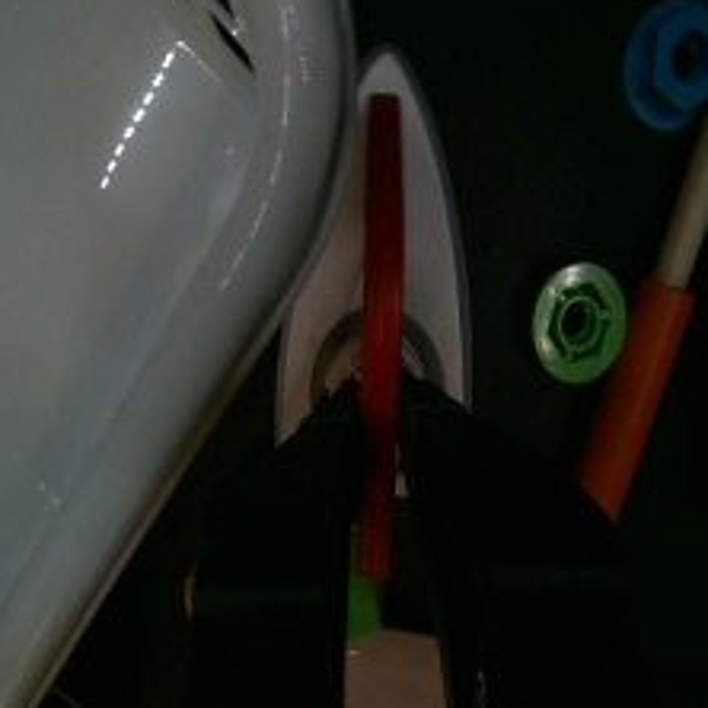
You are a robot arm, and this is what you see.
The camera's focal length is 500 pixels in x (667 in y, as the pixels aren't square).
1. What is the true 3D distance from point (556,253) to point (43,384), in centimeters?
22.2 centimetres
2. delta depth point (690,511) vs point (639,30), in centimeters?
2.9 centimetres
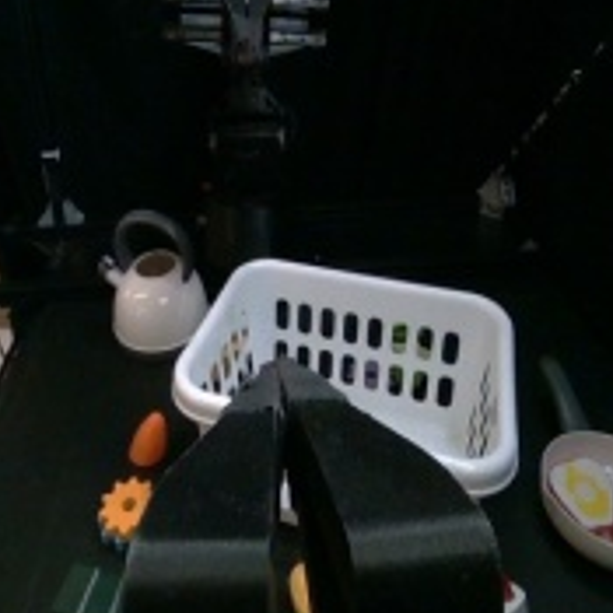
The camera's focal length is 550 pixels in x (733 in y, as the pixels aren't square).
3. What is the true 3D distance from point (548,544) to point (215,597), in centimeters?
50.8 centimetres
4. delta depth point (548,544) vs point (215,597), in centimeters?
43.6 centimetres
